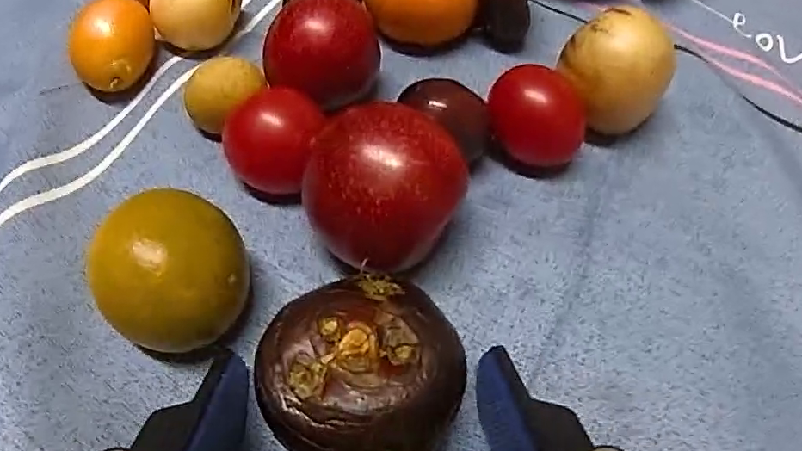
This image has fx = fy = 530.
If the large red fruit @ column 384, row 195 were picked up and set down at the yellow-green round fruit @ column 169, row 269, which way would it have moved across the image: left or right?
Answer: left
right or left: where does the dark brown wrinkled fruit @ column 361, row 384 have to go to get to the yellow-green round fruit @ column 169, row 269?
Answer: left
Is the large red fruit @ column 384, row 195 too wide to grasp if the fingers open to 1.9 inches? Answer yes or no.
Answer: no
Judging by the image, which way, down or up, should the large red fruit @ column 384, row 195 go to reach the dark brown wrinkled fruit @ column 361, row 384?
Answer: down
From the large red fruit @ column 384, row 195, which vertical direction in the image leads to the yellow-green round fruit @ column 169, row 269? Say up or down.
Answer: down
